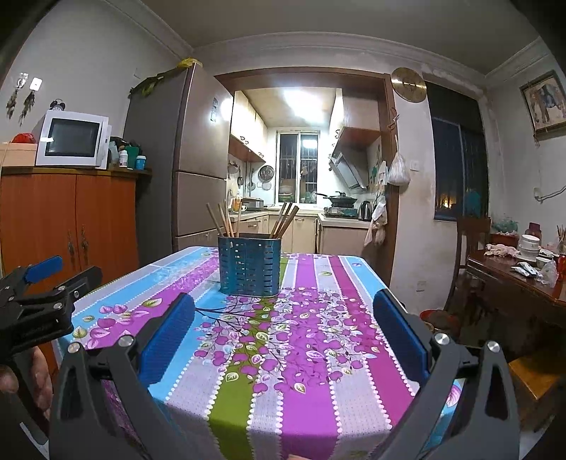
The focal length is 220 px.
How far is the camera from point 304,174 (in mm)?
3854

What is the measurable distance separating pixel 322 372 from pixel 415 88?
2107 millimetres

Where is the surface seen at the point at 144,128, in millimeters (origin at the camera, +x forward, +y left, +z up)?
(1052, 888, 670)

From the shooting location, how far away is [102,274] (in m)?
0.137

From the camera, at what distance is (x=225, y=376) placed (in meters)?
0.239

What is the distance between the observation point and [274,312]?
425mm

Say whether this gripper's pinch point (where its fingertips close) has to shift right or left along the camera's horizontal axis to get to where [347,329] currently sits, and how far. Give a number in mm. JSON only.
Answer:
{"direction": "right", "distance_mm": 115}

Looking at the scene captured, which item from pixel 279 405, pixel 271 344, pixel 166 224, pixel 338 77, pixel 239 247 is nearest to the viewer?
pixel 279 405

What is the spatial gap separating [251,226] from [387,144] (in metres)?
1.529

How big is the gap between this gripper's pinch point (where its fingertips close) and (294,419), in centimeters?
17.5

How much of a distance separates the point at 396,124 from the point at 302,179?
8.273ft

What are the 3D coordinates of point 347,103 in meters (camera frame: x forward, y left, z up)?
(1.707, -0.594, 1.227)

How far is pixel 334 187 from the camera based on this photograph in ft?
11.903

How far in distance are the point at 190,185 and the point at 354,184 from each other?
2102 mm

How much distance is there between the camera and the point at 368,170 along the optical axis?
91.70 inches

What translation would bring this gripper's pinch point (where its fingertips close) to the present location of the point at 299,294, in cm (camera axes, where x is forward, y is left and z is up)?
(38.7, -3.5, -11.2)

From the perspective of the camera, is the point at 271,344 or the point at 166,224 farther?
the point at 166,224

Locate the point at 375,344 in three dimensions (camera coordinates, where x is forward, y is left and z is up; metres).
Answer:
(0.310, -0.154, -0.186)

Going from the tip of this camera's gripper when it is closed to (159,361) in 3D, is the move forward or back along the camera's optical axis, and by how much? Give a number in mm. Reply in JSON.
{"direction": "back", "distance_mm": 60}

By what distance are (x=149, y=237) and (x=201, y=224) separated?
343mm

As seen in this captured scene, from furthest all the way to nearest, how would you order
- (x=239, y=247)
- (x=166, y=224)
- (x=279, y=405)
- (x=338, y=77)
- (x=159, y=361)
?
(x=338, y=77) > (x=166, y=224) > (x=239, y=247) > (x=279, y=405) > (x=159, y=361)

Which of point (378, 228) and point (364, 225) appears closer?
point (378, 228)

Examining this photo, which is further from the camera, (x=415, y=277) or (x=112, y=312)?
(x=415, y=277)

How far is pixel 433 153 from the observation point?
1.409m

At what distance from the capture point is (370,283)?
0.590 meters

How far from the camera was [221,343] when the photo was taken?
0.311 m

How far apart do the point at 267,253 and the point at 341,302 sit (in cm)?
20.6
